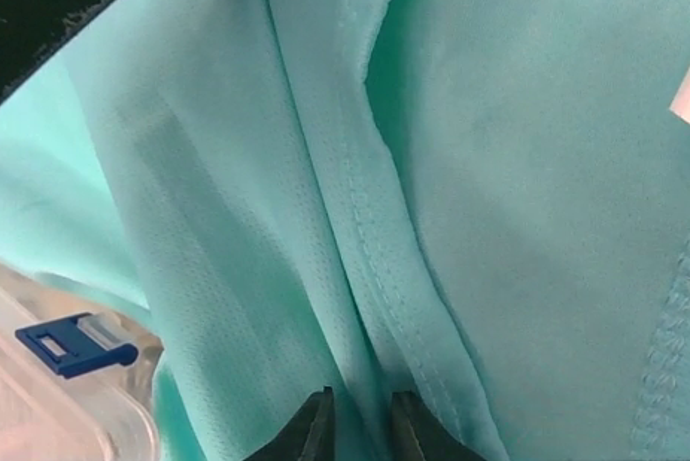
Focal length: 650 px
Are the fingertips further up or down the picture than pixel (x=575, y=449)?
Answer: In the picture, the fingertips appear further up.
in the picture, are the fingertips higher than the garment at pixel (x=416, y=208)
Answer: No.
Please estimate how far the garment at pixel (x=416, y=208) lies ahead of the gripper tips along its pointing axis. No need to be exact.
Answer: Close to 1 inch.
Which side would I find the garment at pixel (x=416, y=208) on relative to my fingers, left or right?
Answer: Right!
